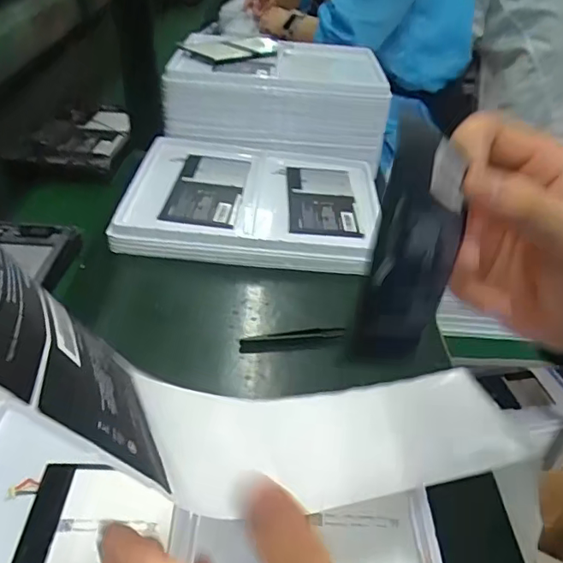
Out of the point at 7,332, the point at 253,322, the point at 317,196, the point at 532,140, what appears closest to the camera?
the point at 7,332

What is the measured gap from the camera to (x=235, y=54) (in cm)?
81.2

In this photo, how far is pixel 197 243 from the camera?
59.1cm

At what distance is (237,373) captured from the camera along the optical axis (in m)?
0.479

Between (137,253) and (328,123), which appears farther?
(328,123)

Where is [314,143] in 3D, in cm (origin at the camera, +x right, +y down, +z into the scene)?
(4.8, -20.3, 76.0)

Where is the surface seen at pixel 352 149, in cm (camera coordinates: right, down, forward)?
(10.5, -19.5, 76.3)

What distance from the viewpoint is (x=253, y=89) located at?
722 millimetres

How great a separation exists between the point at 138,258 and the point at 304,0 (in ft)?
3.361

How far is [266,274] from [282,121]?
10.56 inches

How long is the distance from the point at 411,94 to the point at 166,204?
763mm

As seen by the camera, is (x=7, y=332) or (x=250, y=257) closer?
(x=7, y=332)

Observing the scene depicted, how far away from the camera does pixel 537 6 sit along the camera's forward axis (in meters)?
1.415

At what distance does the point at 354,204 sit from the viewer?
66.2 centimetres

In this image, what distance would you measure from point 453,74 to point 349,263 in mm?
802

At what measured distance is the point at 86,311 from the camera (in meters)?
0.522

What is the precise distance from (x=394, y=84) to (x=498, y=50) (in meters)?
0.569

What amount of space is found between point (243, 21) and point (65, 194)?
86.2cm

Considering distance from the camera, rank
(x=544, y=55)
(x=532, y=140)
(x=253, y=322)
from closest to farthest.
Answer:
(x=532, y=140) < (x=253, y=322) < (x=544, y=55)

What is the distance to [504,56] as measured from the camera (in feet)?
4.869

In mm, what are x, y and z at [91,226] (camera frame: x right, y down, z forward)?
(-272, -79, 741)

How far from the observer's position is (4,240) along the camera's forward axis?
578 millimetres

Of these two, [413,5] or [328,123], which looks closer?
[328,123]
